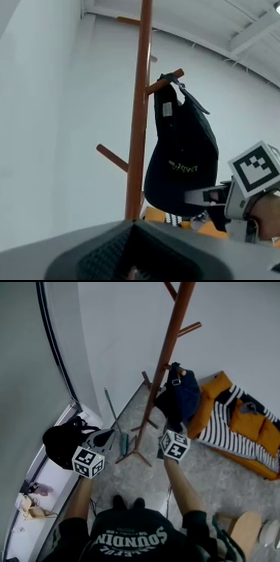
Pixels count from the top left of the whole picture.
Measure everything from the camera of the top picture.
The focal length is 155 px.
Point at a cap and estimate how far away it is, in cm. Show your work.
Location: (178, 156)
Edge pixels: (156, 143), (217, 145)
Size in pixels = √((217 − 156)² + (145 − 143)²) = 61 px
True size ≈ 12.2 cm
Depth = focal length × true size ÷ size in pixels = 155 × 12.2 ÷ 61 = 31.0 cm
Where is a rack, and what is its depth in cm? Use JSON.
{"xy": [137, 110], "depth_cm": 30.3}
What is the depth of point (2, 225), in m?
0.404
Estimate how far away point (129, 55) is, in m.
1.459
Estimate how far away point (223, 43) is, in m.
1.595
